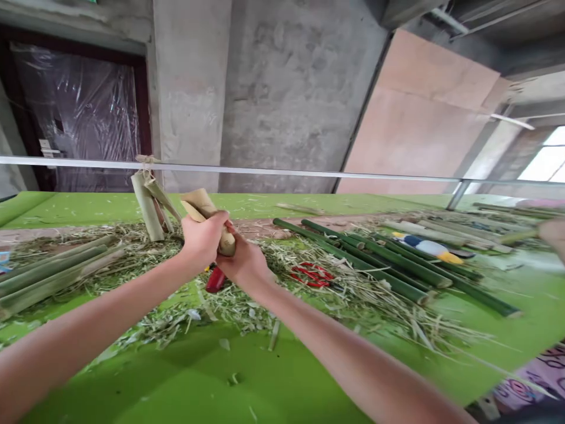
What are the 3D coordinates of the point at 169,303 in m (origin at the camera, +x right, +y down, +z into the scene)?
(-0.185, 0.204, 0.273)

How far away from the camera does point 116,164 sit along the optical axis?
422mm

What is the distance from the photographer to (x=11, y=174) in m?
0.940

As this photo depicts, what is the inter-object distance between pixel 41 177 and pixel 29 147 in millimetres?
327

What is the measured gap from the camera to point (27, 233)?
0.357m

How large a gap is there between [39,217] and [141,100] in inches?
62.57

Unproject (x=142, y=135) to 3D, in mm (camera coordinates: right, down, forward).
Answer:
(-1271, -948, 1453)

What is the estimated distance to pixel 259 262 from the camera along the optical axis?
278 mm

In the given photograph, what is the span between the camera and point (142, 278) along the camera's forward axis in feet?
0.582

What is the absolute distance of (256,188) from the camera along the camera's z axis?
2579mm

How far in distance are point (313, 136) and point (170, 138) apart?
6.670 feet

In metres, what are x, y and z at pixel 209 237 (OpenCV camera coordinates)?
(-0.094, 0.045, 0.226)

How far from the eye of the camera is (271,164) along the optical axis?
8.305ft

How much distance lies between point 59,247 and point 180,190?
1.363 m

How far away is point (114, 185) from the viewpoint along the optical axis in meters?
1.497

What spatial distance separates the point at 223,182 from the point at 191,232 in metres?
2.200

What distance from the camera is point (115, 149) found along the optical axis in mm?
1410
